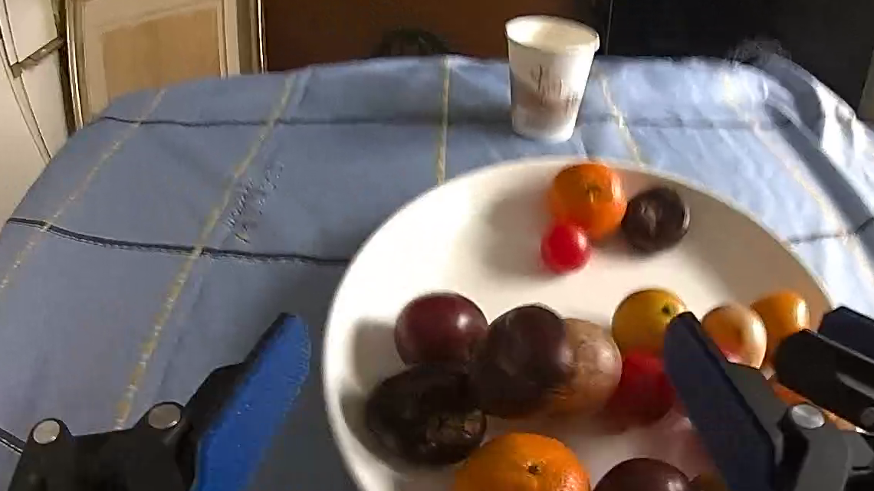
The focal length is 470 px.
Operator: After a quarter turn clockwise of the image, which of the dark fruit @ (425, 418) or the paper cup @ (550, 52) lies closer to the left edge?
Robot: the dark fruit
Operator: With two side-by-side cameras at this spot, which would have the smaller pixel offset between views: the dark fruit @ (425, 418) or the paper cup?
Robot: the paper cup
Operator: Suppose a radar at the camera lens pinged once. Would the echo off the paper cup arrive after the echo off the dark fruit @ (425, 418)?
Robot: yes
